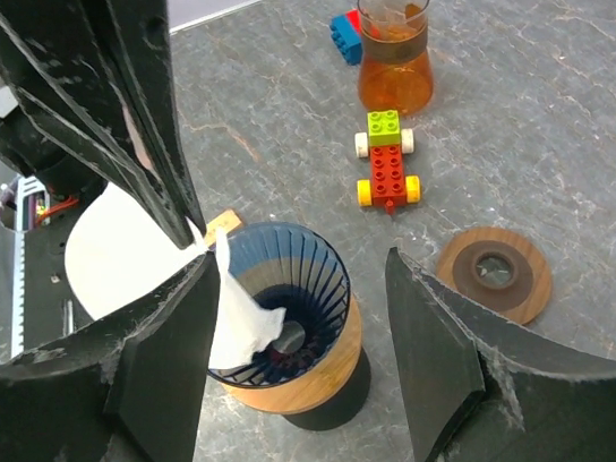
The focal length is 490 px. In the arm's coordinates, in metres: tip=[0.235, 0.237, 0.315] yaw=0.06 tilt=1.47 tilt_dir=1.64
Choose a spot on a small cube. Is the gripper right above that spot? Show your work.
Small cube: pixel (384, 120)
Where the gripper would land: (346, 390)
Error right in the image ≈ 0.046 m
Error up in the image ≈ 0.289 m
Image right, in the arm's axes = (cos(yaw), sin(yaw)) = (cos(0.06), sin(0.06)) = (0.998, 0.060)
Image up, in the arm's axes = (-sin(yaw), cos(yaw)) = (-0.060, 0.998)
Move = error right × image right + error up × image up = 0.046 × (0.998, 0.060) + 0.289 × (-0.060, 0.998) = (0.029, 0.291) m
Target = tip + move = (0.235, 0.237) + (0.029, 0.291) = (0.264, 0.528) m
Length of the move = √(0.029² + 0.291²) = 0.292 m
Lined up (within 0.02 m)? 0.292 ≥ 0.02, so no
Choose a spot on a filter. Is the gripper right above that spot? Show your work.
Filter: pixel (287, 267)
Where the gripper would land: (346, 390)
Error right in the image ≈ -0.030 m
Error up in the image ≈ 0.065 m
Image right, in the arm's axes = (cos(yaw), sin(yaw)) = (cos(0.06), sin(0.06)) = (0.998, 0.060)
Image up, in the arm's axes = (-sin(yaw), cos(yaw)) = (-0.060, 0.998)
Move = error right × image right + error up × image up = -0.030 × (0.998, 0.060) + 0.065 × (-0.060, 0.998) = (-0.034, 0.063) m
Target = tip + move = (0.235, 0.237) + (-0.034, 0.063) = (0.201, 0.300) m
Length of the move = √((-0.034)² + 0.063²) = 0.072 m
Lined up (within 0.02 m)? 0.072 ≥ 0.02, so no
